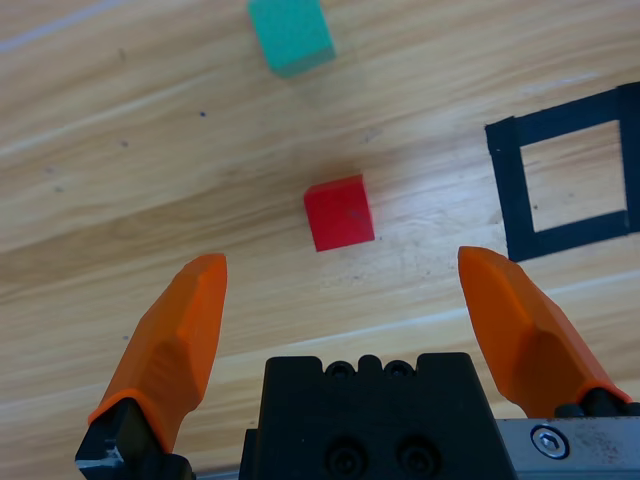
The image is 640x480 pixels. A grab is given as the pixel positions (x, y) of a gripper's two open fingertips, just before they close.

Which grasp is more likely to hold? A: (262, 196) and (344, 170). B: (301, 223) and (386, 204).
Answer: B

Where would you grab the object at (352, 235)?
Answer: [[300, 218], [385, 198]]

